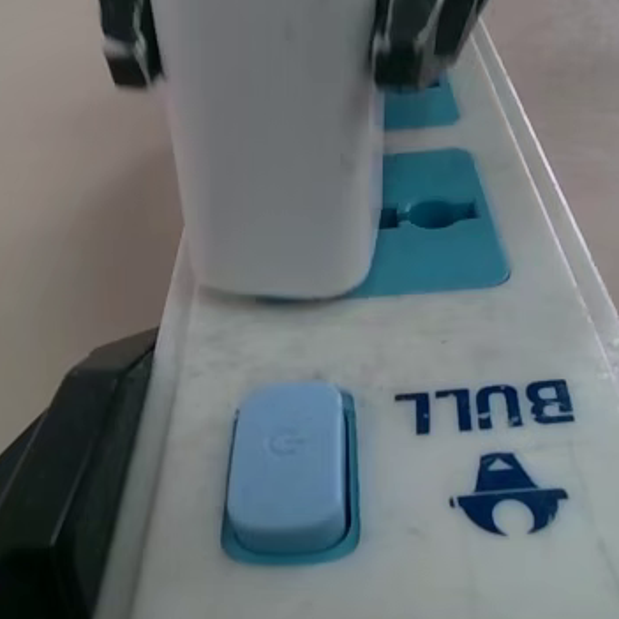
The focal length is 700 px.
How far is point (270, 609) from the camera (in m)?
0.062
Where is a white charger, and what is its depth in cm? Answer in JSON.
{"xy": [263, 67], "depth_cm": 6.8}
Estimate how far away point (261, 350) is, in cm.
8.1
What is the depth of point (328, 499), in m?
0.064
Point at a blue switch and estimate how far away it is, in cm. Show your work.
Position in the image: (290, 469)
Edge pixels: (287, 383), (287, 556)
Apparent size = 556 - 383 = 173 px
Physical size ≈ 1.7 cm
Distance = focal length · physical size / apparent size = 700 · 1.7 / 173 = 6.9 cm
